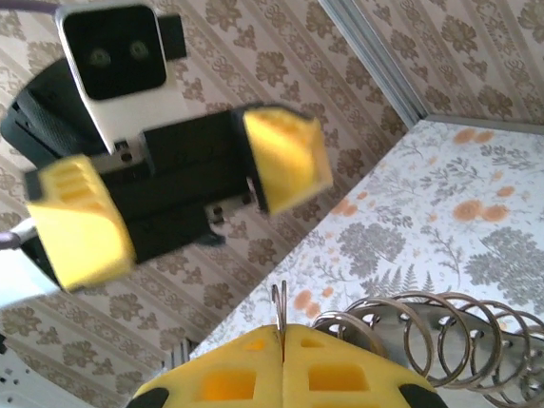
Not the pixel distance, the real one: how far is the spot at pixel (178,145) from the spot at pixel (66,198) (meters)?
0.079m

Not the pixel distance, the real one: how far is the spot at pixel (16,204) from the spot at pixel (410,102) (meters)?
0.814m

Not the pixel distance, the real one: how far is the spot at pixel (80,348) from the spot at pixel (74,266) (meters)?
0.802m

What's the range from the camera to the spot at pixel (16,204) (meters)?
0.680m

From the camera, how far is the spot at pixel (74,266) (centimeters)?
12.5cm

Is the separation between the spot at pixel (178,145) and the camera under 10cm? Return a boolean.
False

